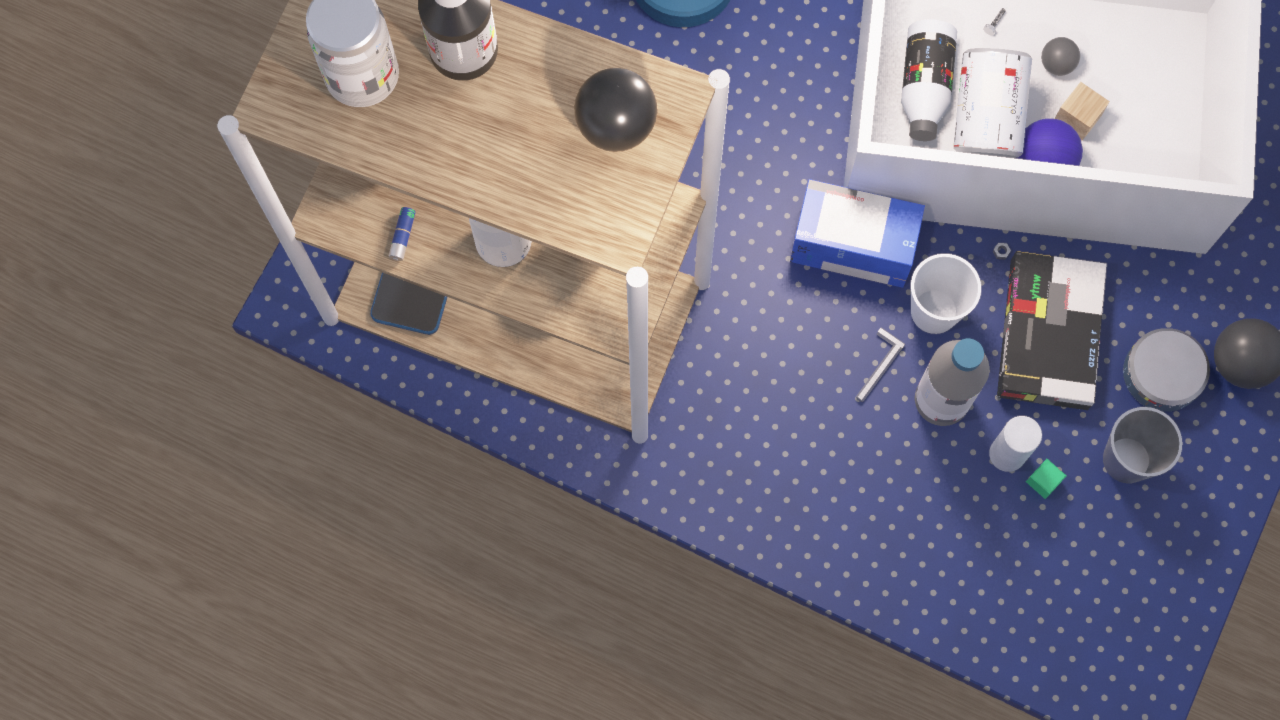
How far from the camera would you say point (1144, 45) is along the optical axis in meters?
2.15

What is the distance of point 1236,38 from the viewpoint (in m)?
2.02

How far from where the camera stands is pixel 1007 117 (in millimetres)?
2017

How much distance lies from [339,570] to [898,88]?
119.0 centimetres

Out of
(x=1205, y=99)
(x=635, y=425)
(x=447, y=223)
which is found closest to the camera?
(x=447, y=223)

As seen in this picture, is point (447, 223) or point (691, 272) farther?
point (691, 272)

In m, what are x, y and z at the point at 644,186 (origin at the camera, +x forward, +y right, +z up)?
(1.543, 0.004, 0.140)

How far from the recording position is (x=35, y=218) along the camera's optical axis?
2.99 meters

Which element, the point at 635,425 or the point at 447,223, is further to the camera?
the point at 635,425

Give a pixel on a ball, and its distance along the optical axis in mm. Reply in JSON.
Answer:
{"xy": [615, 109], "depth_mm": 1492}

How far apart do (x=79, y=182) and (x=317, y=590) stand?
2.512 feet

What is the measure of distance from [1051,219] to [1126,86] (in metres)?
0.21

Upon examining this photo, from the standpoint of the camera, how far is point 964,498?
2.01 metres

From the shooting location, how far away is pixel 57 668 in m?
2.80

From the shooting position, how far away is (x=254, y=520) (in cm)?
285.9

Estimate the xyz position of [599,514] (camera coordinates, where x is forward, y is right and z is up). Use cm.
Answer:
(285.9, -6.1, -23.2)

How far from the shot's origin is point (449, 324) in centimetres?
205.5

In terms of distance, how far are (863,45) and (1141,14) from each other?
0.35 meters

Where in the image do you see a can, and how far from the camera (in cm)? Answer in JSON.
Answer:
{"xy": [1166, 369], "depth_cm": 201.1}
